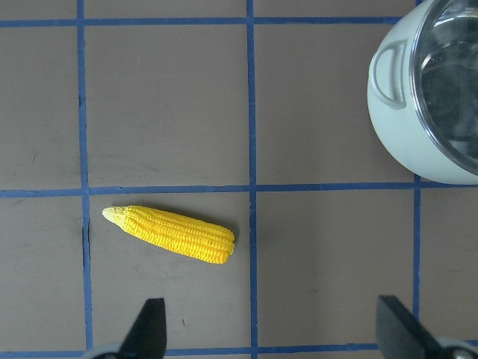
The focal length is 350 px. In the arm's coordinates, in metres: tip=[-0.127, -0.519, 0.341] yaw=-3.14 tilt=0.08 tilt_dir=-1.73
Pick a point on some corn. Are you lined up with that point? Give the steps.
Corn: pixel (208, 242)
Spot straight below the gripper: (246, 215)
Error right in the image ≈ -0.052 m
Error up in the image ≈ -0.030 m
Image right, in the arm's axes = (cos(yaw), sin(yaw)) = (cos(-3.14), sin(-3.14)) = (-1.000, -0.002)
Image up, in the arm's axes = (-sin(yaw), cos(yaw)) = (0.002, -1.000)
Move = error right × image right + error up × image up = -0.052 × (-1.000, -0.002) + (-0.030) × (0.002, -1.000) = (0.052, 0.030) m
Target = tip + move = (-0.127, -0.519) + (0.052, 0.030) = (-0.075, -0.489) m
Distance to move = √(0.052² + 0.030²) = 0.060 m
Lined up (within 0.02 m)? 0.060 ≥ 0.02, so no
